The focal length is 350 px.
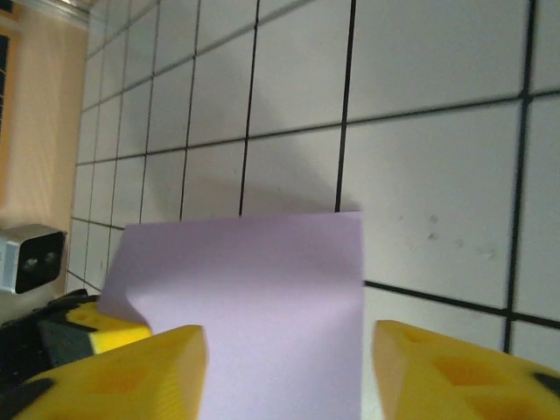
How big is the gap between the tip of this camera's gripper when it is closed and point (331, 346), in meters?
0.141

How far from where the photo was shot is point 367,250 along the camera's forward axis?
20.9cm

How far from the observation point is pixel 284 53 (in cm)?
27.0

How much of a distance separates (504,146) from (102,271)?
0.531m

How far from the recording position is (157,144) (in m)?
0.414

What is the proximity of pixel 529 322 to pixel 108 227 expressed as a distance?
516 millimetres

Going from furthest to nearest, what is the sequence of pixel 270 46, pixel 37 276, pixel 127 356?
pixel 270 46 → pixel 37 276 → pixel 127 356

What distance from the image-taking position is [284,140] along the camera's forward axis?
264 mm

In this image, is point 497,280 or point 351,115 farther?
point 351,115

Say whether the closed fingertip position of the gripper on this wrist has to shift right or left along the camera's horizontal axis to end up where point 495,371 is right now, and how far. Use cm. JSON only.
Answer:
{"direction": "right", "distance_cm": 3.8}

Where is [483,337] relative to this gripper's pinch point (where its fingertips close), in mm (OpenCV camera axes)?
(95, 25, 70)

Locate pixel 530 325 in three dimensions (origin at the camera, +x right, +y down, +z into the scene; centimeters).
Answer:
(11.1, 4.9, 15.1)

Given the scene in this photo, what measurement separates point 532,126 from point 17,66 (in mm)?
811

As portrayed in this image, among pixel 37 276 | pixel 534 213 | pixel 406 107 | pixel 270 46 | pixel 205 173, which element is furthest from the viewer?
pixel 205 173

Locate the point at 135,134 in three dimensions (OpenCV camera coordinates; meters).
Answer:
(-0.195, -0.107, 0.464)

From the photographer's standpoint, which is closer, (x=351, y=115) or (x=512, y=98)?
(x=512, y=98)

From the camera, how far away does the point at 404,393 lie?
0.231 feet

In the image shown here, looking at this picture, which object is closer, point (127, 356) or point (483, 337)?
point (127, 356)

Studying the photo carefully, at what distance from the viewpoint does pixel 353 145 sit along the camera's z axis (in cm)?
22.2

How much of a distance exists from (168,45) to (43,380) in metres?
0.426

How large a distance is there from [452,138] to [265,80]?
0.535 ft

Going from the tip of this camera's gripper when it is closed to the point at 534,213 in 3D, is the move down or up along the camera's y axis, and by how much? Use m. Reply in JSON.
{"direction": "up", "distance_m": 0.034}

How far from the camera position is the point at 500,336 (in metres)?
0.159

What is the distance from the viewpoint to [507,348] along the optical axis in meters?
0.157

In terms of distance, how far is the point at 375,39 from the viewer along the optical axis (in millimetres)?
214

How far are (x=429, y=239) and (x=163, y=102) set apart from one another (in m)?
0.348

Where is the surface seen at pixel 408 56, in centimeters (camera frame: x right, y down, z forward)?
(7.4, -9.1, 19.8)
